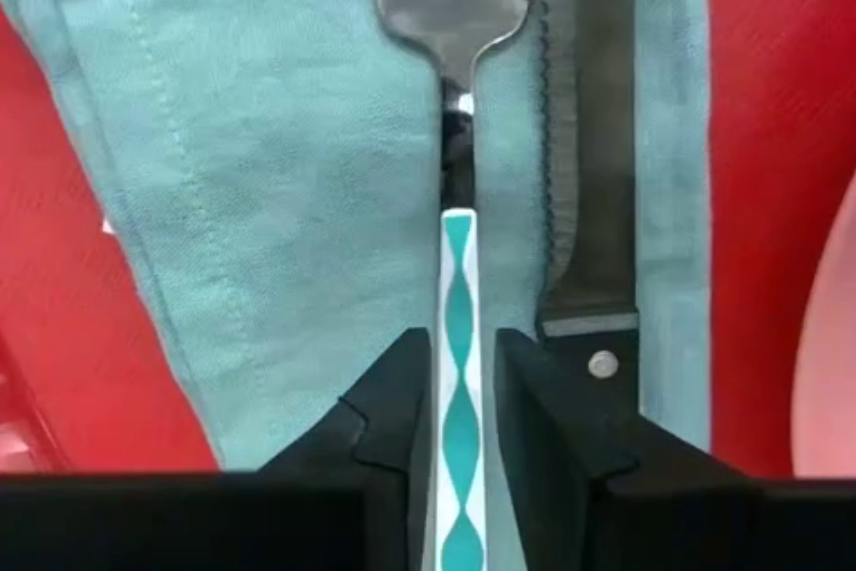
[request] Robot, is the fork near 454,199 under 0.62 in from your finger tips?
[reply] no
[request] Does the teal napkin near 268,163 lie closer than 3 in to the tips of the claw?
[reply] yes
[request] My fingers vs the knife near 587,143: how far apart, left to right? Round it.
[reply] 1 in right
